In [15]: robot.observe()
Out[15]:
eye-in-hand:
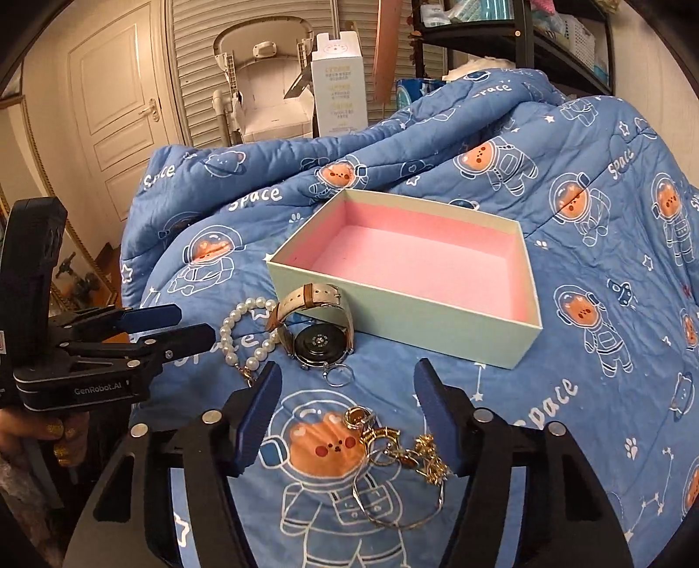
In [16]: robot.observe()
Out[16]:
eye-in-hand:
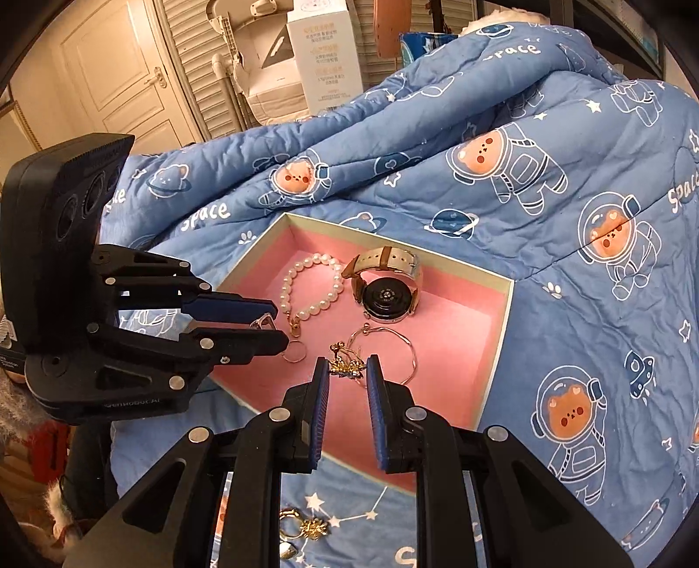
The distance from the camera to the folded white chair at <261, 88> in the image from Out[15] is 971 millimeters.
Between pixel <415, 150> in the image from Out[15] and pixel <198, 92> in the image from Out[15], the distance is 1301 millimeters.
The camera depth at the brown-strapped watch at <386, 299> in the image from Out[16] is 208 millimeters.
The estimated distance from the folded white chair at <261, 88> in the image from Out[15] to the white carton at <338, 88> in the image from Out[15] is 859 millimeters.
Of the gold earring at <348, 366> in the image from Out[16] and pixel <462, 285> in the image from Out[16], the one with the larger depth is pixel <462, 285> in the image from Out[16].
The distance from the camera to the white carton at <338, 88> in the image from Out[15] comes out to 460 millimeters.
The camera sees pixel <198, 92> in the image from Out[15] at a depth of 890 millimeters.
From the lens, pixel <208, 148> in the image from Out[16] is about 249 millimeters away.
